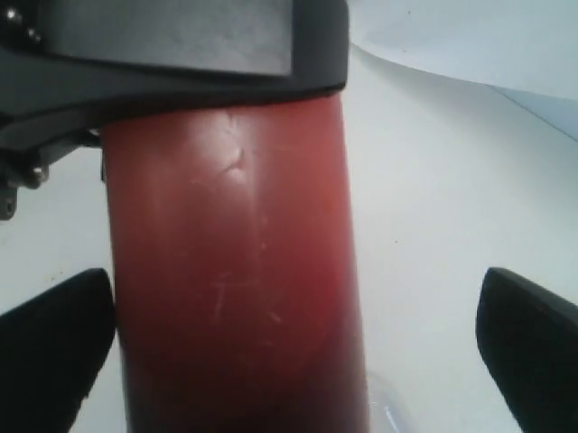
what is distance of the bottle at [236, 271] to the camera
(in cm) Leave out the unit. 8.7
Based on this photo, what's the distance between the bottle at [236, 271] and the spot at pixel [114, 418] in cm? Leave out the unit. 31.1
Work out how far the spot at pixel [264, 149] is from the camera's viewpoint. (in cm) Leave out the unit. 8.8
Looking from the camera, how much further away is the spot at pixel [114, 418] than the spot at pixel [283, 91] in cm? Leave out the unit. 24.8
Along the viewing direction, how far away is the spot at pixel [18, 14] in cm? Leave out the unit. 7.9
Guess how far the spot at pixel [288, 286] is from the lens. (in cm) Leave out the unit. 9.0
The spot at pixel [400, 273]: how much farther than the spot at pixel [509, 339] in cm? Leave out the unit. 28.0
